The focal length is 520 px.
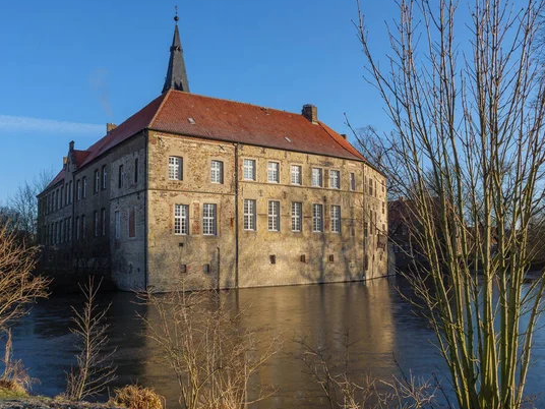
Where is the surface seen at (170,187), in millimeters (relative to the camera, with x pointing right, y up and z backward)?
(-5437, 896, -27568)

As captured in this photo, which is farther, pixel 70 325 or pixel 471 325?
pixel 70 325

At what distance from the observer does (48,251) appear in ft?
116

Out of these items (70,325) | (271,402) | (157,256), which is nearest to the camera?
(271,402)

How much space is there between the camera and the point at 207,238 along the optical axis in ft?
93.8

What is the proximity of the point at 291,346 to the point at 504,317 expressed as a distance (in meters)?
9.24

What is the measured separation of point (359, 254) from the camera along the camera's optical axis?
1408 inches

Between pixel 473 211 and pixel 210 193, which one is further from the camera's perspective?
pixel 210 193

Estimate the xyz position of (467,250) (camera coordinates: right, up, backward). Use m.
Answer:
(1.40, -0.33, -3.74)

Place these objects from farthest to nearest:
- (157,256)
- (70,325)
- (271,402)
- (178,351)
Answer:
(157,256), (70,325), (271,402), (178,351)

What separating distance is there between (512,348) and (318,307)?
663 inches

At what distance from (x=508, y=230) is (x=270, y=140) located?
94.4ft

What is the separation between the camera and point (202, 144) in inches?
1133

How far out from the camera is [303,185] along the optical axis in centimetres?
3289

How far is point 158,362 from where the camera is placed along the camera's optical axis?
10733 mm

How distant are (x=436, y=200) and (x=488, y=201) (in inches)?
33.5

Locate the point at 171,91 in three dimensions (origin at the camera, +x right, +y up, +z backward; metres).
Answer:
(-6.17, 6.92, -31.53)

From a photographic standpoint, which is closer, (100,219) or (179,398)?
(179,398)

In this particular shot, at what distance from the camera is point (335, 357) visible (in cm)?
1095

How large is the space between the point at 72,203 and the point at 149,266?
53.6 feet

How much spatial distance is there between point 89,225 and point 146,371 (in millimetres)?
27326

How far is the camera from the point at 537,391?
27.9ft

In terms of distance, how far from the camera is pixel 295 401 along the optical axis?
791 centimetres
